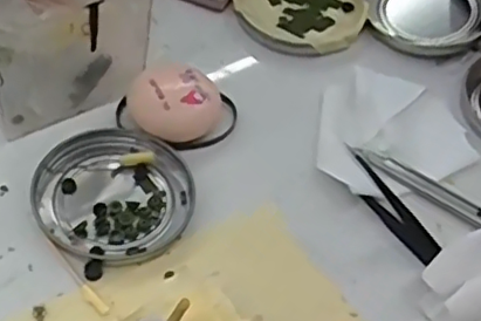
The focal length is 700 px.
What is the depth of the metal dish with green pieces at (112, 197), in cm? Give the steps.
Edge pixels: (30, 197), (195, 197)
Real size ~ 8.3 cm
Apparent size = 195 - 30 = 165 px
Distance = focal length * real size / apparent size = 700 * 8.3 / 165 = 35.2 cm
